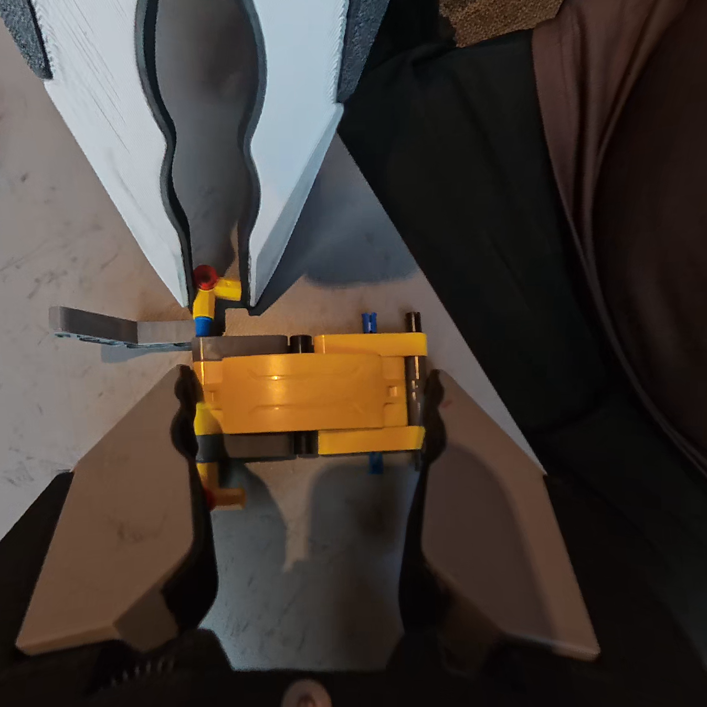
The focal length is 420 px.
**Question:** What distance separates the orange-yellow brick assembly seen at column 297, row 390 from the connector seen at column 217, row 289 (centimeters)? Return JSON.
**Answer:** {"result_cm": 4.6}

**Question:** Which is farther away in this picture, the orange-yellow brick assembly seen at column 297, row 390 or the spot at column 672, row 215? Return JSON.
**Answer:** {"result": "spot at column 672, row 215"}

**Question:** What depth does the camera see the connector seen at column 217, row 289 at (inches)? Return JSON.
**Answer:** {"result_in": 5.6}

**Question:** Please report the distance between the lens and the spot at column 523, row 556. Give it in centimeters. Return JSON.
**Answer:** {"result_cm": 7.1}

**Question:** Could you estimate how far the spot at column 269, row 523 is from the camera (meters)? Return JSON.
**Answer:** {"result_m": 0.139}

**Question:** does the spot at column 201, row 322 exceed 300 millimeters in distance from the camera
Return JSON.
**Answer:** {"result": false}

